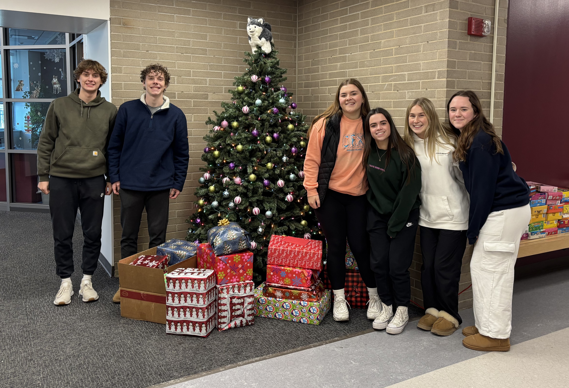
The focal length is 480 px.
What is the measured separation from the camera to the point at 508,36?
12.3 feet

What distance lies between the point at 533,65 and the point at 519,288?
1887 mm

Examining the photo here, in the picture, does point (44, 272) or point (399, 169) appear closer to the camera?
point (399, 169)

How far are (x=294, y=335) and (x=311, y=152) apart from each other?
4.03 feet

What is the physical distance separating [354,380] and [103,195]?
2.29m

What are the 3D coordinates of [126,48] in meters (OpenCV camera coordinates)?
(-1.36, -1.25, 4.10)

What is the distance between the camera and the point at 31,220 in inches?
265

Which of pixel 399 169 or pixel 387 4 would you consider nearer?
pixel 399 169

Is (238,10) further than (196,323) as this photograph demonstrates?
Yes

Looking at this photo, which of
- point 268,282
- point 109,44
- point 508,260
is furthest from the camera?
point 109,44

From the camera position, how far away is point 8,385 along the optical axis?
2.46m

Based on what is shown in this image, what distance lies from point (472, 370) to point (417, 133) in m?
1.48

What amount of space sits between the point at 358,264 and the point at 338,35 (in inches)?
84.3

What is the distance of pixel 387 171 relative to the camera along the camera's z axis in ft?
10.2

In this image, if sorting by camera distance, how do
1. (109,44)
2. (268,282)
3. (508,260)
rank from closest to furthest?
(508,260), (268,282), (109,44)

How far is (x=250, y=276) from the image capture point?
3260 millimetres

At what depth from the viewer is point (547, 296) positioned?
392cm

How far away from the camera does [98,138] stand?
3.56 metres

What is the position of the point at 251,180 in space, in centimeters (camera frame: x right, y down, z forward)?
(-26, -11, 373)

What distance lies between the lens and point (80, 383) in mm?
2490

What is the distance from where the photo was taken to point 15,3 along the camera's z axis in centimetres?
370

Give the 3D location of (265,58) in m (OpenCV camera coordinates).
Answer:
(-0.16, -1.13, 3.98)

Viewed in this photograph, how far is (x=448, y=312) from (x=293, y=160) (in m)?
1.64
